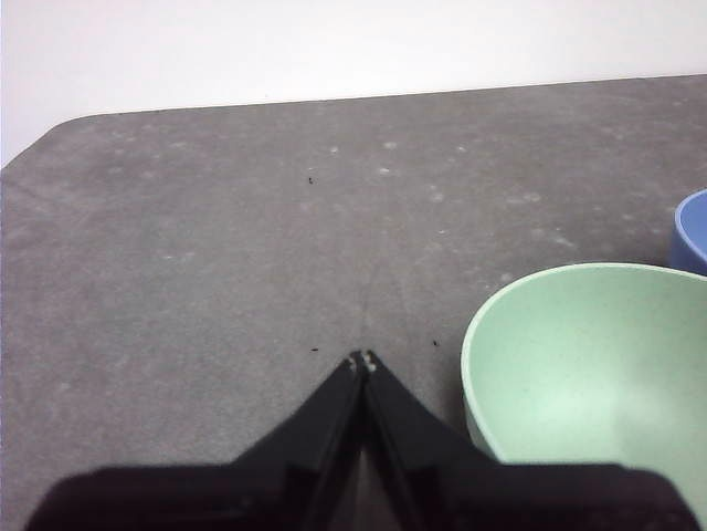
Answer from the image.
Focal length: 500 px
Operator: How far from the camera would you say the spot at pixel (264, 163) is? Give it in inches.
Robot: 22.7
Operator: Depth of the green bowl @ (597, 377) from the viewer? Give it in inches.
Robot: 10.0
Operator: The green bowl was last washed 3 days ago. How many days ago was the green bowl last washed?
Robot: The green bowl was last washed 3 days ago.
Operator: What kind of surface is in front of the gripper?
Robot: It is a flat, dark grey tabletop with some light marks and small dark specks.
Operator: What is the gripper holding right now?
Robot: Nothing
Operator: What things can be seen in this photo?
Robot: Green bowl, part of a blue bowl or cup, grey tabletop, black gripper, white wall
